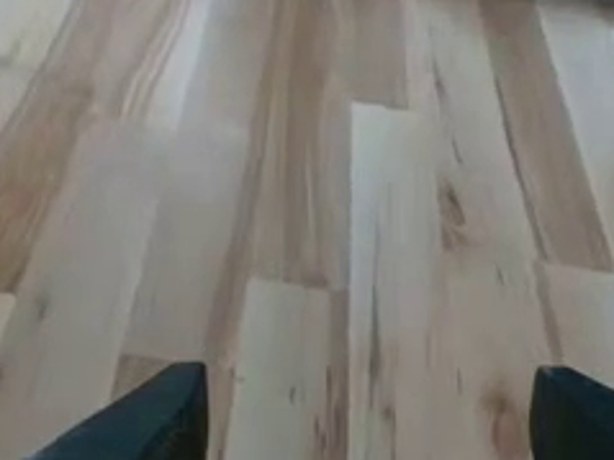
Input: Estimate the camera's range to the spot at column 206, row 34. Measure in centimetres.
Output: 48.4 centimetres.
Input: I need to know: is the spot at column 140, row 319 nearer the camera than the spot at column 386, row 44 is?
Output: Yes.
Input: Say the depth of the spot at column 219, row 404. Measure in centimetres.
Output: 30.7 centimetres.
